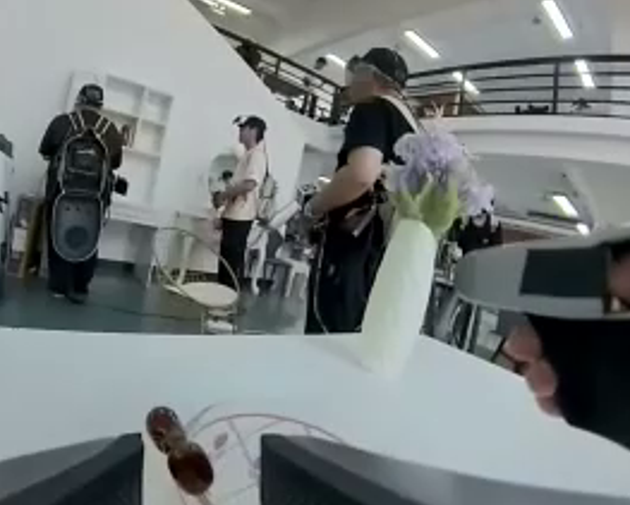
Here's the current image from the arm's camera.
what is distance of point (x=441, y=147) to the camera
46.4 centimetres
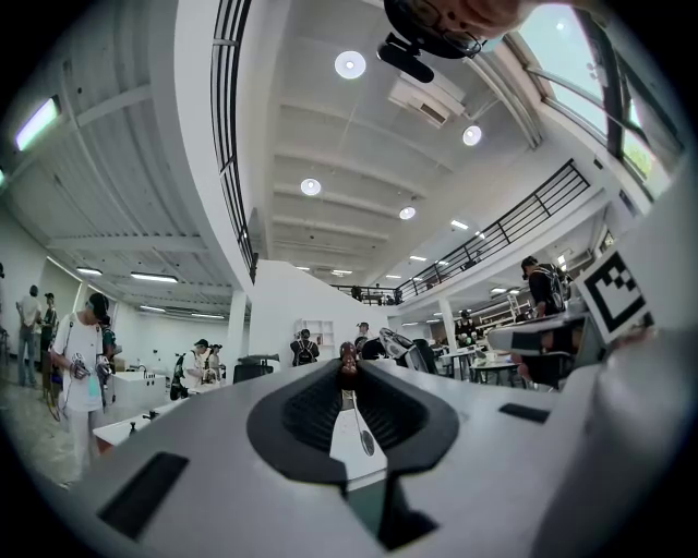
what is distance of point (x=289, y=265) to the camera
496.0 centimetres
